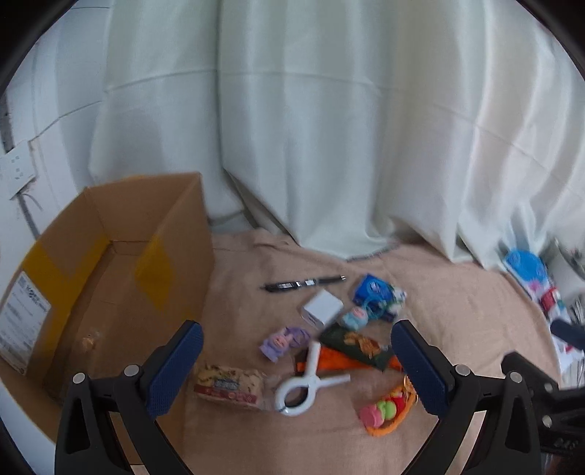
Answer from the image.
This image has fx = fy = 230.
> am i right that the spot at <257, 431> is further from camera than the spot at <208, 147>
No.
> How far does the camera sit from the spot at <283, 299>?
31.5 centimetres.
> How far is the spot at <371, 380> from the spot at <283, 299>?
16.5 centimetres.
> please estimate depth for the spot at <380, 363>
21.4 centimetres.
